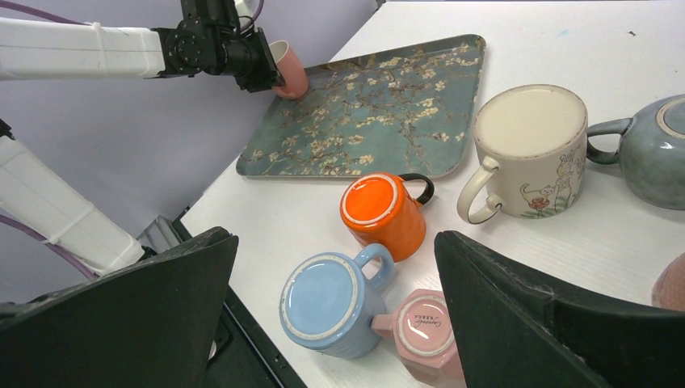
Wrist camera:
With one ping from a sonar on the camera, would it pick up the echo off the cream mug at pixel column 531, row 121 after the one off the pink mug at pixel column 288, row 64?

no

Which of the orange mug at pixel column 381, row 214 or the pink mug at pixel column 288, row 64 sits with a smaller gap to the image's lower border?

the orange mug

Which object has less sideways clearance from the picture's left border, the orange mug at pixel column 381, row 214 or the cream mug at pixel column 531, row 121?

the orange mug

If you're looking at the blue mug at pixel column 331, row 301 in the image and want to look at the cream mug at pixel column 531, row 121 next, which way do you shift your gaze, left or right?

right

